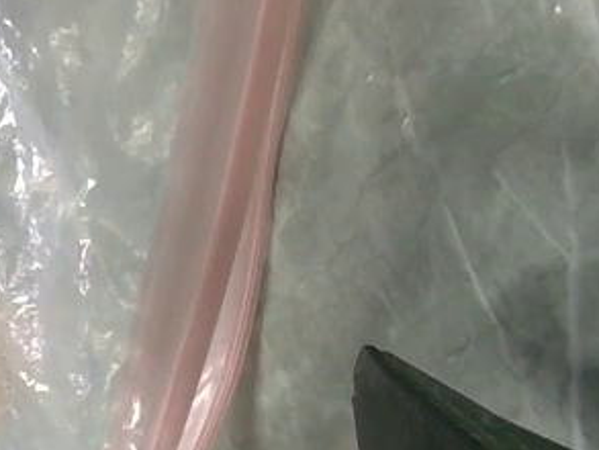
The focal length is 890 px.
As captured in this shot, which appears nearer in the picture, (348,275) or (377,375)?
(377,375)

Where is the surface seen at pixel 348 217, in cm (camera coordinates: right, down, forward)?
(0.9, -0.1, 18.0)

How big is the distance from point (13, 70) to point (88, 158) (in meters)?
0.04

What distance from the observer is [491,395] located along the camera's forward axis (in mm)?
168

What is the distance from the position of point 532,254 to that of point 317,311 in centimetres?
5.6

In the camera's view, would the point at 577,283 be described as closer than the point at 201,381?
Yes

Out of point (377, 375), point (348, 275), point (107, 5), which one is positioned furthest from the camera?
point (107, 5)

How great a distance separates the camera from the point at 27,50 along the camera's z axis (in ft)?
0.80

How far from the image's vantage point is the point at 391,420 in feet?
0.43

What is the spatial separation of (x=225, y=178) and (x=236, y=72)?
2.3cm

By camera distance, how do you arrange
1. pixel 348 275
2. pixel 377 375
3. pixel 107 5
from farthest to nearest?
pixel 107 5
pixel 348 275
pixel 377 375

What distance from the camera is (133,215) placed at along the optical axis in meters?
0.23

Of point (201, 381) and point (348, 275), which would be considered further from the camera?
point (201, 381)

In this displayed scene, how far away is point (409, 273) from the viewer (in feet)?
0.57

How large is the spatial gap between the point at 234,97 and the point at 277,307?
0.05 meters

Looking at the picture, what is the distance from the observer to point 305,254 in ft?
0.63

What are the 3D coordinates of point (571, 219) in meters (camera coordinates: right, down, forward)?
(0.041, -0.001, 0.146)

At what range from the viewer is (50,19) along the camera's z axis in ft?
0.76

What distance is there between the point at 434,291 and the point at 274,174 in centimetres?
4.3

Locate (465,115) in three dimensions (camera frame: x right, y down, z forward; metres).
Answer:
(0.026, -0.018, 0.154)

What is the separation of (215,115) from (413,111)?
4.9 cm

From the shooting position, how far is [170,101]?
0.21 meters

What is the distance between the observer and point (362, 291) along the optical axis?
18.4cm
